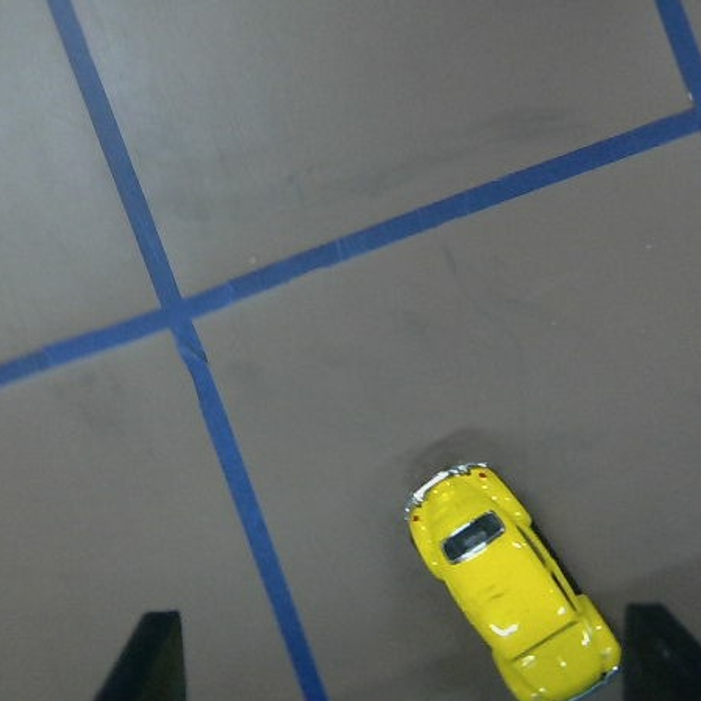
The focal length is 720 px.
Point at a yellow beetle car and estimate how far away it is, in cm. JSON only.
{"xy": [555, 650], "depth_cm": 28.5}
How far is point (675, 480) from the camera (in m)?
0.31
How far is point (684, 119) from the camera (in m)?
0.30
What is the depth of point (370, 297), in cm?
31.4
